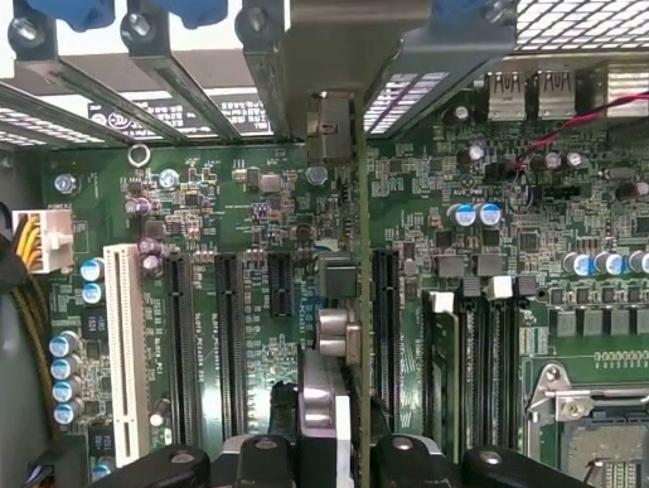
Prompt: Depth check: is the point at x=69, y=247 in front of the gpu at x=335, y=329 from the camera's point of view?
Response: No

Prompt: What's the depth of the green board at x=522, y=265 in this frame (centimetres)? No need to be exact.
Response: 20

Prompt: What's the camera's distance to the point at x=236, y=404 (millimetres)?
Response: 198

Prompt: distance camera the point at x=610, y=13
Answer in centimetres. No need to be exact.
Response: 13

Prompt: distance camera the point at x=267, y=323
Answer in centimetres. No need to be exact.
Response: 20

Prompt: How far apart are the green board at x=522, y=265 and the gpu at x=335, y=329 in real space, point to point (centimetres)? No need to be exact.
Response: 11

